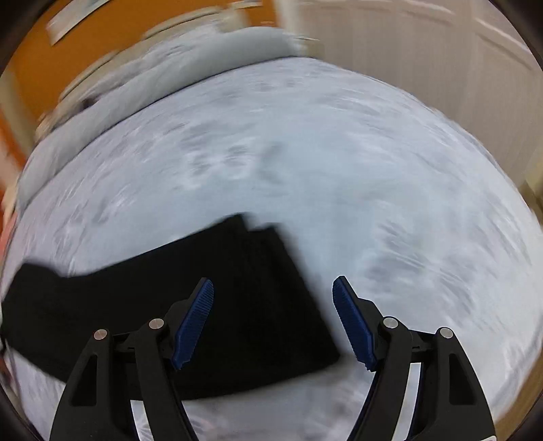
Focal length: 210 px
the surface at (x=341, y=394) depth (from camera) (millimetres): 105
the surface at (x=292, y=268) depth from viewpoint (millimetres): 166
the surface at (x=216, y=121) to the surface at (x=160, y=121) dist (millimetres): 225
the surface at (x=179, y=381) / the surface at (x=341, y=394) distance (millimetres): 121
